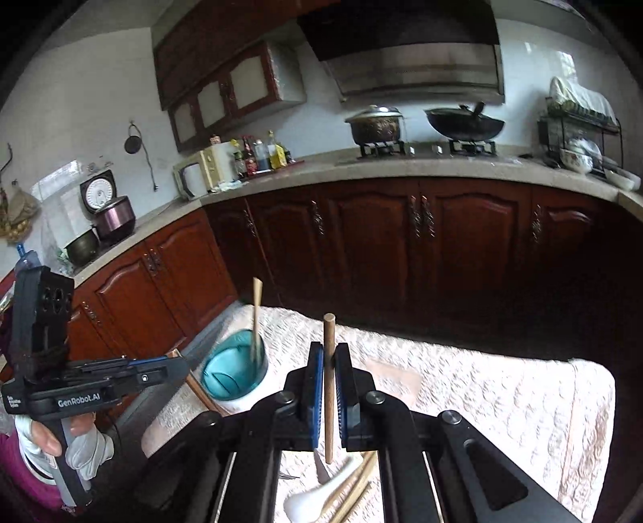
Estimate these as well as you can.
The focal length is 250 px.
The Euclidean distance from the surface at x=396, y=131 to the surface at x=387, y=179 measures 0.293 m.
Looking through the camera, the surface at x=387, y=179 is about 0.783 m away.
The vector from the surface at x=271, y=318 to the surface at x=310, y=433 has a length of 0.497 m.
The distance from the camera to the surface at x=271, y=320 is 0.544 m.
